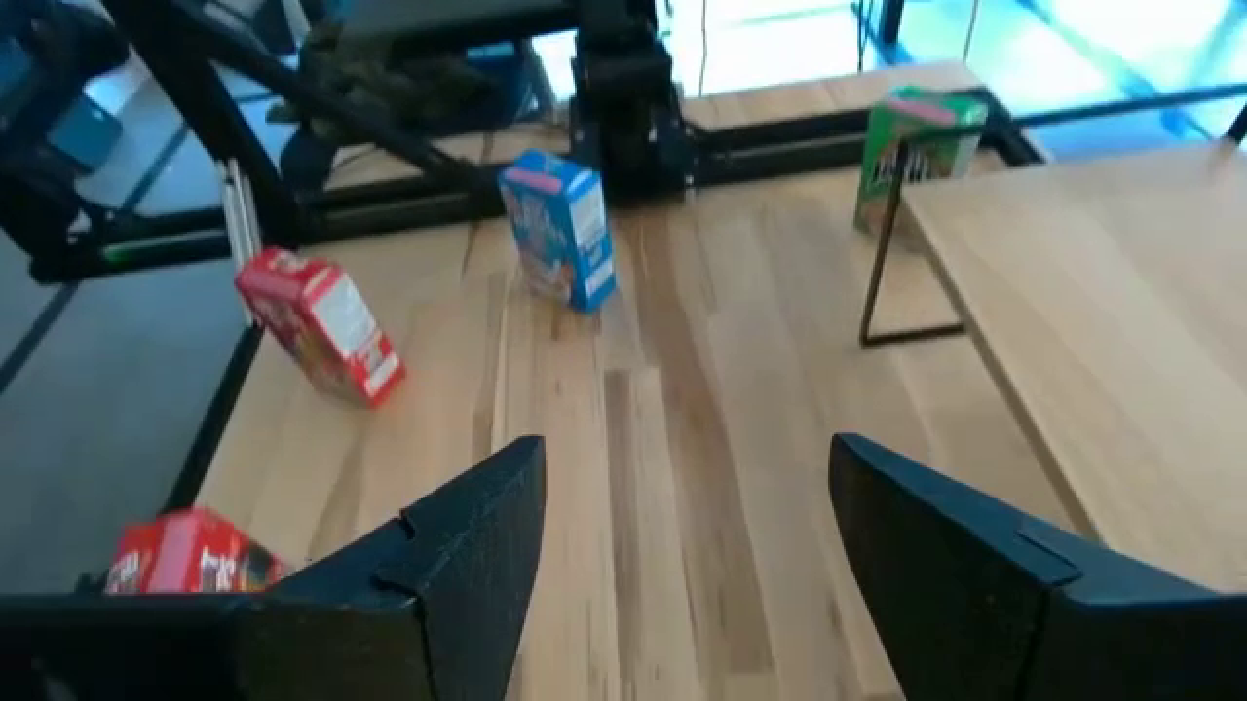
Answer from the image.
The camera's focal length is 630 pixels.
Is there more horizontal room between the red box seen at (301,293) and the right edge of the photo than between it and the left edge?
yes
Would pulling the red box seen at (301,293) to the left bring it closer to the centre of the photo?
no
